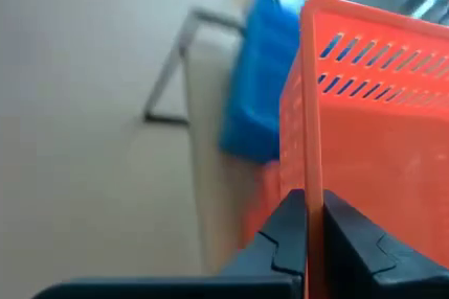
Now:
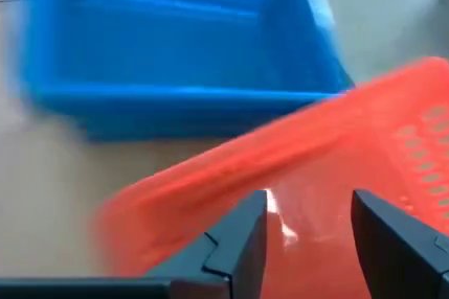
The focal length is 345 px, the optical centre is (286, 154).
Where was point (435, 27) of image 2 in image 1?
hidden
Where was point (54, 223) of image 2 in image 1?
[137, 211]
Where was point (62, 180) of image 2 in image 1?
[151, 180]
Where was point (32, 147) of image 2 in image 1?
[138, 148]
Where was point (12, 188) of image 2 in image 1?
[115, 174]
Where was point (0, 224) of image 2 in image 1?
[100, 199]
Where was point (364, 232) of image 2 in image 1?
on the gripper
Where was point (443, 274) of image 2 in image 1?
on the gripper
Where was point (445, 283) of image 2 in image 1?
on the gripper
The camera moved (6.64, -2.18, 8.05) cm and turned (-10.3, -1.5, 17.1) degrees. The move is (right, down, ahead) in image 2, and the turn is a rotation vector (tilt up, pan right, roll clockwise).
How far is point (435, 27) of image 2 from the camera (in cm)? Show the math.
Match in image 1: hidden, so can't triangulate
Depth ≈ 203.2 cm
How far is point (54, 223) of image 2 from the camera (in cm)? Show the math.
Match in image 1: (137, 211)
Lens distortion: small
Corrected for the turn = (137, 211) rotated by (10.3, 1.5, -17.1) degrees = (164, 188)
Parallax in x = 164 - 54 = 110 px
Pixels from centre = 164 - 286 = -122 px
Depth = (focal length · move right - pixels from centre · move ahead) / parallax = (345 · 6.64 - (-122) · 8.05) / 110 = (2290.8 - (-982.1)) / 110 = 3272.9 / 110 = 29.8 cm
